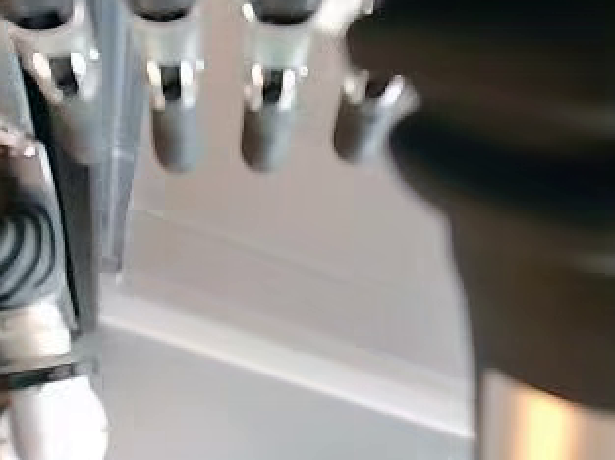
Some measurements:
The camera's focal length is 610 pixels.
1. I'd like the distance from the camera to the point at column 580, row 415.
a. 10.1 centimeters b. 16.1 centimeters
a.
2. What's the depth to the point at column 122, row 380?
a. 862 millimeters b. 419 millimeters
a.
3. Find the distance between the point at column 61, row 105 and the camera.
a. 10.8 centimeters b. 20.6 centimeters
b.
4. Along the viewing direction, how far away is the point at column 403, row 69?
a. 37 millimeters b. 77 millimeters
b.
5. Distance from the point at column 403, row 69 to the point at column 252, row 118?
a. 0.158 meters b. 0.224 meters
a.
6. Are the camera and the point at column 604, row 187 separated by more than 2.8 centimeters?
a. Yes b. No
a.
